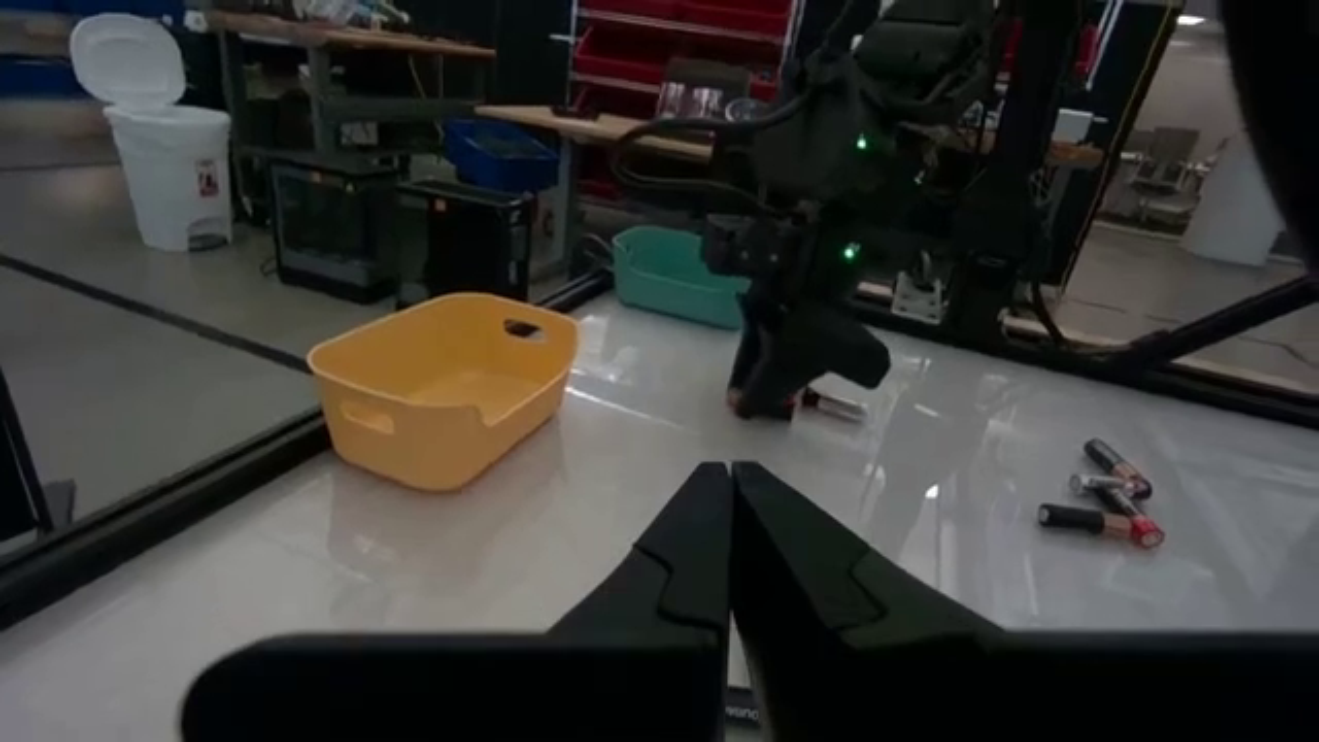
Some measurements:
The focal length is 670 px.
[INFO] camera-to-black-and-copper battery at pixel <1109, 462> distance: 468 mm
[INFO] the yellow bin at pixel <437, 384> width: 158 mm
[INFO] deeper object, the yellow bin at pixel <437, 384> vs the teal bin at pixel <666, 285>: The teal bin
